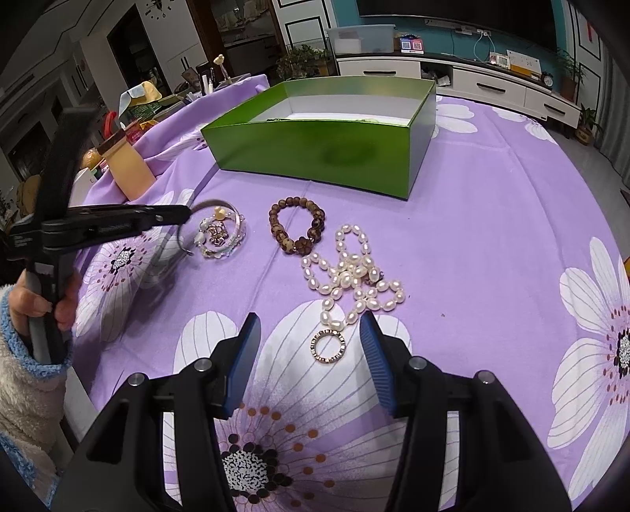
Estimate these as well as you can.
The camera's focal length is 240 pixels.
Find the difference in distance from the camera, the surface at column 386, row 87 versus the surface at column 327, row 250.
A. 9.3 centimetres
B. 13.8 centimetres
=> A
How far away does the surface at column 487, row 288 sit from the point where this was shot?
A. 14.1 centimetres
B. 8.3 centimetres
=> A
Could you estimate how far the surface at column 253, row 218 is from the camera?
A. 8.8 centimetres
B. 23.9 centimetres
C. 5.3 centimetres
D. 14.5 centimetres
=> B
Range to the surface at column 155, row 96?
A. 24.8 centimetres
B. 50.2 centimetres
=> B
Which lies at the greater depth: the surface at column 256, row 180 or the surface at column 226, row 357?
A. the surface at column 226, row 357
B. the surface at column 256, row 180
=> B
